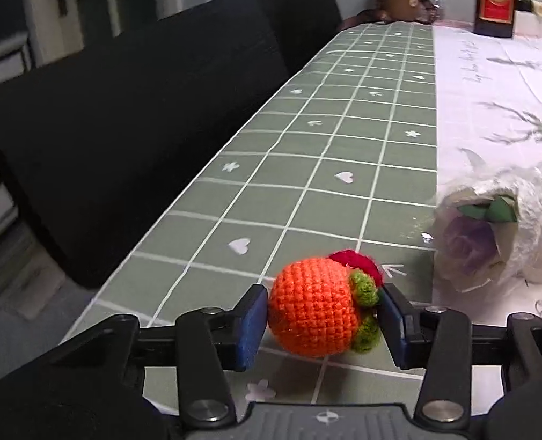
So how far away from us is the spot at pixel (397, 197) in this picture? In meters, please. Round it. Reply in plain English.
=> It's about 0.28 m away.
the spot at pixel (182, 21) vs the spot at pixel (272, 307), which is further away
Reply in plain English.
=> Probably the spot at pixel (182, 21).
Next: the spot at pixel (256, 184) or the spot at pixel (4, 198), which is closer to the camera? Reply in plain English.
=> The spot at pixel (256, 184), by the look of it.
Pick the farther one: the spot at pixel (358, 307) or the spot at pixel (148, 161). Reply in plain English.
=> The spot at pixel (148, 161) is further away.
